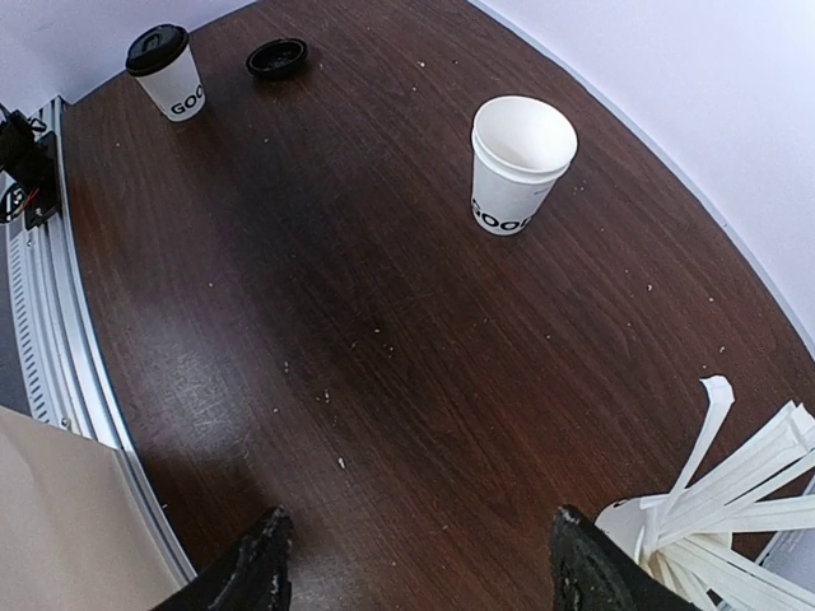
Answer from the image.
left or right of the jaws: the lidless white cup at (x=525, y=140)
That's right.
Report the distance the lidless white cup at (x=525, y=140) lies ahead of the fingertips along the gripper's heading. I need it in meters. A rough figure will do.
That'd be 0.32 meters.
